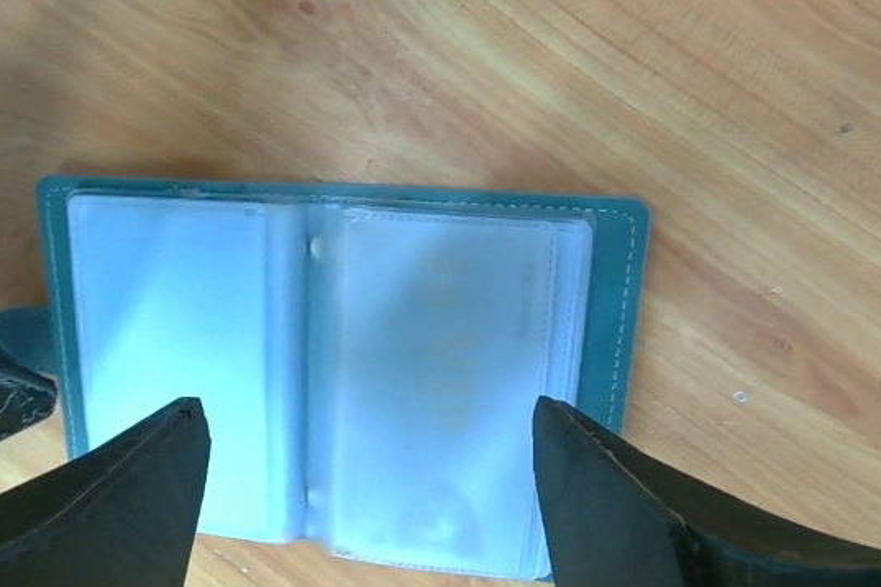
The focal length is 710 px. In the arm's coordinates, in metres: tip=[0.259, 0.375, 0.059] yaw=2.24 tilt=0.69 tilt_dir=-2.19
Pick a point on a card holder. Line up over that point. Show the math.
Card holder: at (368, 315)
Spot straight below the gripper: (377, 376)
Error right in the image ~ -0.001 m
Error up in the image ~ 0.016 m
Image right, in the arm's axes = (cos(yaw), sin(yaw)) = (cos(2.24), sin(2.24)) = (-0.620, 0.784)
Image up, in the arm's axes = (-sin(yaw), cos(yaw)) = (-0.784, -0.620)
Move = error right * image right + error up * image up = -0.001 * (-0.620, 0.784) + 0.016 * (-0.784, -0.620) = (-0.012, -0.011) m
Goal = tip + move = (0.259, 0.375) + (-0.012, -0.011) = (0.247, 0.364) m
Length of the move = sqrt((-0.012)**2 + (-0.011)**2) = 0.016 m
Lined up already (within 0.02 m)? 0.016 < 0.02, so yes
